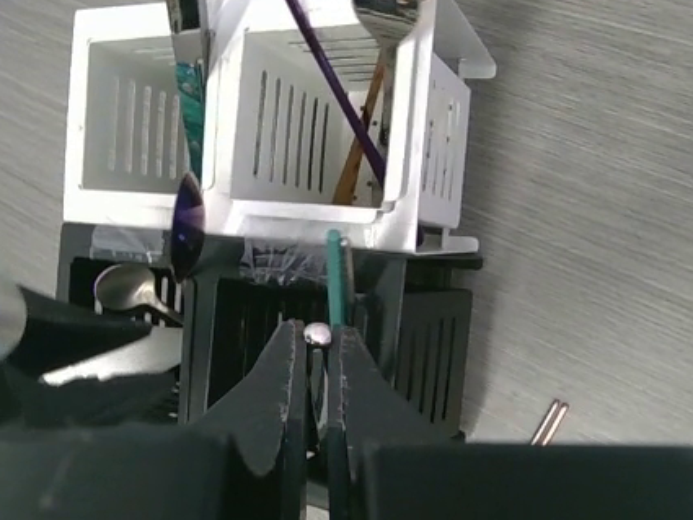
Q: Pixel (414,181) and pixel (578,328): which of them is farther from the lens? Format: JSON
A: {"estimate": "pixel (578,328)"}
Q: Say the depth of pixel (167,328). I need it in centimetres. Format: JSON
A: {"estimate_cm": 31.9}
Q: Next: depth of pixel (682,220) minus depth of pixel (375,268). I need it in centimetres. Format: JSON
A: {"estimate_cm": 8.0}
